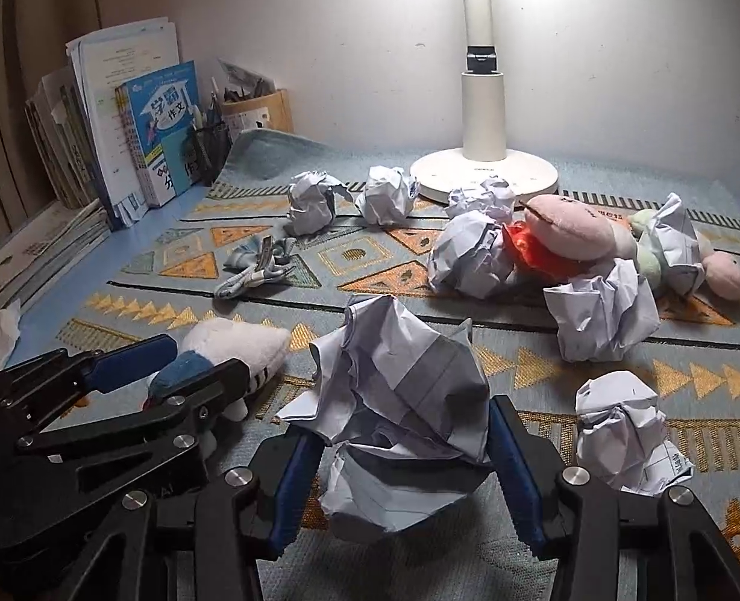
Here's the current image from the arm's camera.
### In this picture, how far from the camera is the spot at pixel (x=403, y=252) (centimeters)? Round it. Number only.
27

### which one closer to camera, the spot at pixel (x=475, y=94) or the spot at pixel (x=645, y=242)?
spot at pixel (x=645, y=242)

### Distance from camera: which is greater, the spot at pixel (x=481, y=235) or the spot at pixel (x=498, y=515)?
spot at pixel (x=481, y=235)

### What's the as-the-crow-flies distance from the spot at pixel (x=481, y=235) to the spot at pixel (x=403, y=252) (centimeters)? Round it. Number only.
9

